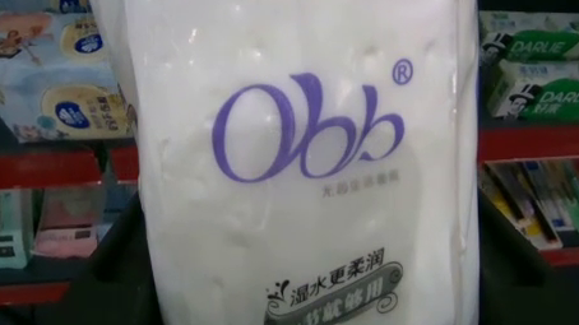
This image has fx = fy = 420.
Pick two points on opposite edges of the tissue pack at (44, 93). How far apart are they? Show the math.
Actual span ≈ 11.0 cm
Edges: (41, 13), (47, 139)
Span in pixels = √((47 - 41)² + (139 - 13)²) = 126 px
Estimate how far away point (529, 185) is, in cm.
83.0
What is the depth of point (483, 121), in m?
0.420
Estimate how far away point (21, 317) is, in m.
1.074
